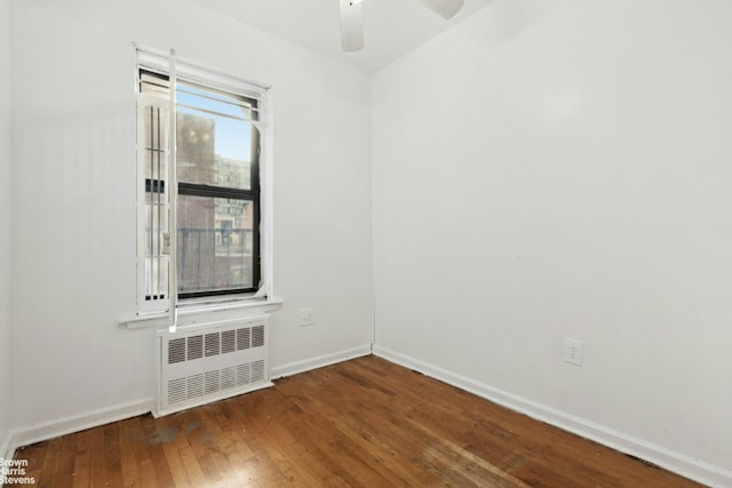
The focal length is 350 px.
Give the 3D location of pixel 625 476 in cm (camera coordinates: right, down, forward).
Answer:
(119, 106, 160)

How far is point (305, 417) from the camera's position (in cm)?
211

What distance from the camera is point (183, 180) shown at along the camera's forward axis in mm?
2457

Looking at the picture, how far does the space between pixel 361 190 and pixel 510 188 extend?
54.2 inches

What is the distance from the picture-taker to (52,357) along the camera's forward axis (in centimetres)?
188

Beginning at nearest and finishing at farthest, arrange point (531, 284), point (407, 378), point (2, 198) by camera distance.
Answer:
point (2, 198) < point (531, 284) < point (407, 378)

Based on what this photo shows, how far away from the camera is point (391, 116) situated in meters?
3.10

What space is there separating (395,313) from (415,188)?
3.63ft

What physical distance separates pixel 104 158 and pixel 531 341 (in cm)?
276

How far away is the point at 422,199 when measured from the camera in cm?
284

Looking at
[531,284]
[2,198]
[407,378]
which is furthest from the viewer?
[407,378]

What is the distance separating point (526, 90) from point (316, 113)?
5.27 ft

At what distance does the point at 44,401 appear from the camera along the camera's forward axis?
1851 mm

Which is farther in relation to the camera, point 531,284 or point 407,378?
point 407,378

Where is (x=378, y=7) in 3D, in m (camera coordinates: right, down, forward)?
(0.08, -1.60, 2.37)

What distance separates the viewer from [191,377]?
2.23 metres

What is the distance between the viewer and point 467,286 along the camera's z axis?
2.52 metres

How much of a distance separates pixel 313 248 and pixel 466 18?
80.5 inches

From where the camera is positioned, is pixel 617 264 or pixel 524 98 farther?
pixel 524 98

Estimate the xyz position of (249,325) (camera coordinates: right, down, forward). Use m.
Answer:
(-0.82, 0.58, 2.48)

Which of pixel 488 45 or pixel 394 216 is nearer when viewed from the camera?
pixel 488 45

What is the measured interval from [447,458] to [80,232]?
2.30m

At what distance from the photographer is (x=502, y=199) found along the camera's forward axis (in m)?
2.31
